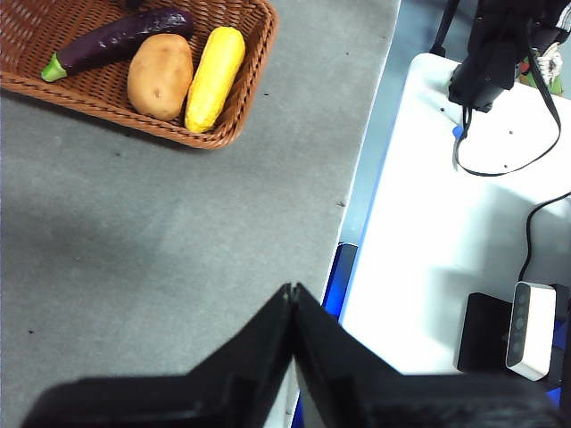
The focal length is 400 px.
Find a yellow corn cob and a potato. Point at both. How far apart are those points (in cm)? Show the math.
Yellow corn cob: at (225, 49), depth ≈ 43.2 cm
Potato: at (159, 79), depth ≈ 40.3 cm
Gap across the image ≈ 7.4 cm
Depth gap = 43.2 - 40.3 = 2.9 cm
Distance = √(gap across the image² + depth gap²) = √(7.4² + 2.9²) = 7.9 cm
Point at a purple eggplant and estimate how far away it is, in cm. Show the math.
Position in the image: (116, 40)
Opposite edges: (49, 62), (191, 16)
Span in pixels = √((191 - 49)² + (62 - 16)²) = 149 px
Actual span ≈ 15.8 cm
Distance from the camera = focal length · actual span / span in pixels = 400 · 15.8 / 149 = 42.4 cm
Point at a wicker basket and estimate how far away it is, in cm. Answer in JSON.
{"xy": [38, 27], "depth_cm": 45.7}
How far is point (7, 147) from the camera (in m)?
0.426
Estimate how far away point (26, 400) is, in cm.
35.9
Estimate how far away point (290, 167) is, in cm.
46.3
